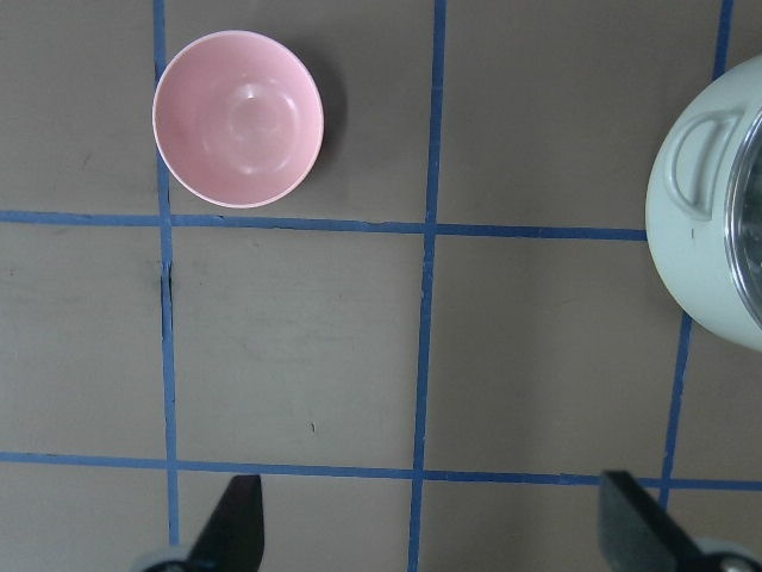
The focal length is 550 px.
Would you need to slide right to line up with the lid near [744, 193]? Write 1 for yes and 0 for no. 1
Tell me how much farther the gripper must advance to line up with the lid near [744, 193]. 21.3 centimeters forward.
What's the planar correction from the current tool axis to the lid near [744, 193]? 22.6 centimeters right, 9.8 centimeters up.
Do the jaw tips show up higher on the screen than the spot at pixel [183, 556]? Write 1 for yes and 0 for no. 1.
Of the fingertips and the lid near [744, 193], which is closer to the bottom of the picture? The fingertips.
